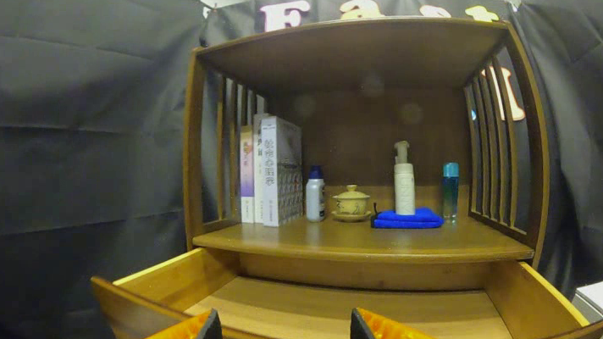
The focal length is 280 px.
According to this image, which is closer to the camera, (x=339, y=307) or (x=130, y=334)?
(x=130, y=334)

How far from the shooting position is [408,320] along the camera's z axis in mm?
317

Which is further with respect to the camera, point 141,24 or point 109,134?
point 141,24

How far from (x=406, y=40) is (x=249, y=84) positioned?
1.274 feet

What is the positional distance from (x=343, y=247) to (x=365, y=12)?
158.0cm

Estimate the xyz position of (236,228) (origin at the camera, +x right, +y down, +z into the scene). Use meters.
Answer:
(-0.125, 0.129, 0.513)

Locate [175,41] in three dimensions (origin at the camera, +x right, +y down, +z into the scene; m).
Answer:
(-0.625, -0.775, 1.186)

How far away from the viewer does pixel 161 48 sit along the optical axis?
109.6cm

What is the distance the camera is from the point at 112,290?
223mm

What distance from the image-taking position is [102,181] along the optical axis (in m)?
0.790

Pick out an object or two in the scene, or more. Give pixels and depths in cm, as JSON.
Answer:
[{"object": "pulled-out brown wooden drawer", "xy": [327, 321], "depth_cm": 33.5}]

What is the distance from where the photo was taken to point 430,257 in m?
0.315

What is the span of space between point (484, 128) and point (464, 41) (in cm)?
21.3

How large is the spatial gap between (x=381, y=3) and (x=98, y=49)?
4.925 ft

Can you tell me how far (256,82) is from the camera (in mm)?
636

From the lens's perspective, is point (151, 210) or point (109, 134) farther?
point (151, 210)

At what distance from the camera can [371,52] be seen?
47.5cm

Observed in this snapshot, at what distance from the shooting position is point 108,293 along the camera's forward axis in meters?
0.225
